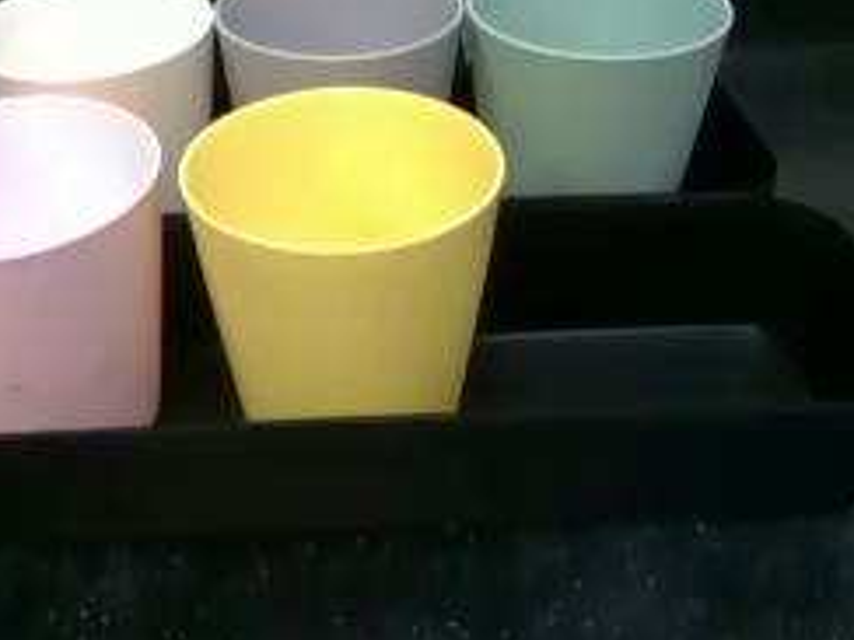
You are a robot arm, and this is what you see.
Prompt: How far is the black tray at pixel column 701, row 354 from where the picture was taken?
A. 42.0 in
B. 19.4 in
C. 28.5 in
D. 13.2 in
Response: D

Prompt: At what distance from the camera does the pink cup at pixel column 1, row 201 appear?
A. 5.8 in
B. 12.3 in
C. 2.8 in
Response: B

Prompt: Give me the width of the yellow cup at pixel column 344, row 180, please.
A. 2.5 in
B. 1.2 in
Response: A

